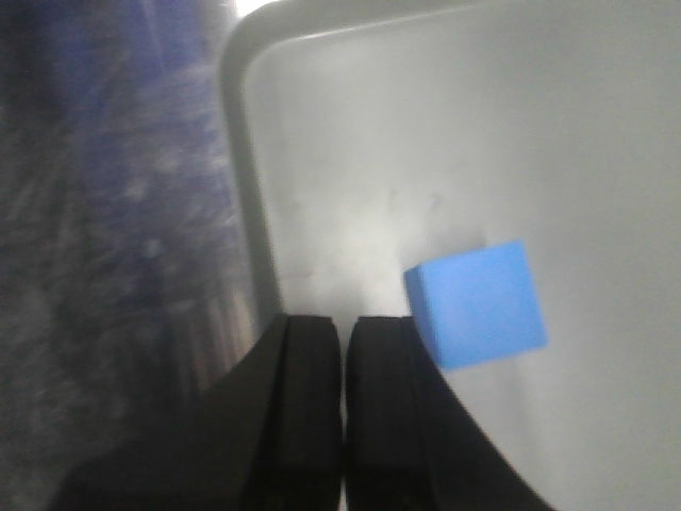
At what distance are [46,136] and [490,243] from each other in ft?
0.603

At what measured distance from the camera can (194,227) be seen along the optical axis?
209mm

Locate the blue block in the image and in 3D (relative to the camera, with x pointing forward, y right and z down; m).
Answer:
(476, 303), at (0.166, 0.047, 0.022)

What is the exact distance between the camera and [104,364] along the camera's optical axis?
20.0cm

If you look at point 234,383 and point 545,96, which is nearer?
point 234,383

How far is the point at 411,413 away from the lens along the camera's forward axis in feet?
0.267

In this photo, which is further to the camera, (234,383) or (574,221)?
(574,221)

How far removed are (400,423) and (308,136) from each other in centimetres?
15.1

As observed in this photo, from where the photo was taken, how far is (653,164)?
0.220 metres

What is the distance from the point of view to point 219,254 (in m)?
0.207

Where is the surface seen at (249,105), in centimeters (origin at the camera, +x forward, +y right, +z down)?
(21.4, -3.2, -5.2)

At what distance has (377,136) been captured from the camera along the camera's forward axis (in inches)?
8.41

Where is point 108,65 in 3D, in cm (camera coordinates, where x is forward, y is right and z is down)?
(22.0, -9.1, -7.0)

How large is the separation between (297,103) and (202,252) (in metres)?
0.071

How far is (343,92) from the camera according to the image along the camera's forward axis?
21.6cm

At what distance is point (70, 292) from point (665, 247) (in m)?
0.237

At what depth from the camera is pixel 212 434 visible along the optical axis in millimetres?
71
